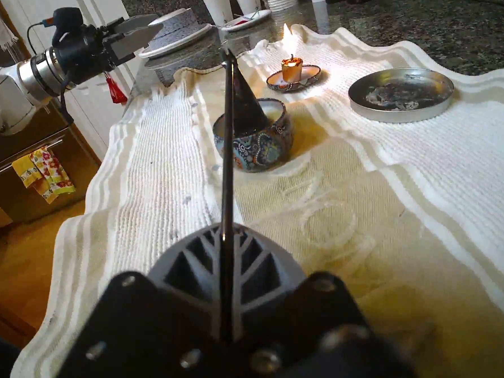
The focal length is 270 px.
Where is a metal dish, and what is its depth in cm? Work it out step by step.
Pixel: (395, 94)
Edge pixels: (349, 98), (452, 92)
Apparent span = √((452 - 349)² + (98 - 92)²) = 103 px
Physical span ≈ 8.0 cm
Distance from the camera = focal length × physical span / apparent span = 270 × 8.0 / 103 = 21.0 cm
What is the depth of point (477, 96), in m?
0.17
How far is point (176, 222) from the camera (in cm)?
19.0
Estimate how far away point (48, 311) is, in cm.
15.7
